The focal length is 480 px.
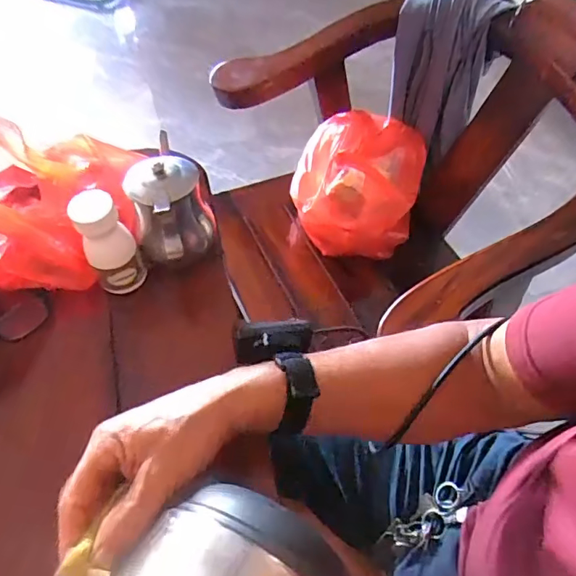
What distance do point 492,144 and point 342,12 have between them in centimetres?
154.0

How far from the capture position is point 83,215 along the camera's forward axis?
423 mm

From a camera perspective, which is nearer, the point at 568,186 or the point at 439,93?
the point at 439,93

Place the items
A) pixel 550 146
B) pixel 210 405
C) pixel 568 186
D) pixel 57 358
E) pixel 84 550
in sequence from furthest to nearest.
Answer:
1. pixel 568 186
2. pixel 550 146
3. pixel 57 358
4. pixel 210 405
5. pixel 84 550

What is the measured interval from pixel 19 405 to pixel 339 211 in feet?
1.673

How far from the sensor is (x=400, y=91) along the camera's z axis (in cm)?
87.2

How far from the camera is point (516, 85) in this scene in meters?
0.685

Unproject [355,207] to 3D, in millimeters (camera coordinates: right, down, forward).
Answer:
(109, -128, 768)

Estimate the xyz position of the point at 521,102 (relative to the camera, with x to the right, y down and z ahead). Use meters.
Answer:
(0.337, -0.268, 0.693)

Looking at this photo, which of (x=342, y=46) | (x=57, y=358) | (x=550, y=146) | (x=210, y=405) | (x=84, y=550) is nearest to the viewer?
(x=84, y=550)

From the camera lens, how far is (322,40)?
0.746 m

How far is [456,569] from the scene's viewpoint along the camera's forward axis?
0.476 meters

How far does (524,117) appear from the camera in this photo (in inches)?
27.70

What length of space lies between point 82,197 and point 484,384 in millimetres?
388

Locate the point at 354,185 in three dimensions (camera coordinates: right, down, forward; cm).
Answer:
(10.5, -16.2, 75.7)

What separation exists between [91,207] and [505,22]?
0.616 m

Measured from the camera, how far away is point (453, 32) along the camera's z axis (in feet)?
2.272

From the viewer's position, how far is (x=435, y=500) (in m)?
0.534

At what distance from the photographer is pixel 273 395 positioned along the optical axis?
0.364 metres

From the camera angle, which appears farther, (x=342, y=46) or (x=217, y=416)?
(x=342, y=46)

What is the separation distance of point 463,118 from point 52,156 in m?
0.602

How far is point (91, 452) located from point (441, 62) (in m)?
0.709

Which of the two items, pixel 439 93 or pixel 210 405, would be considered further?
pixel 439 93
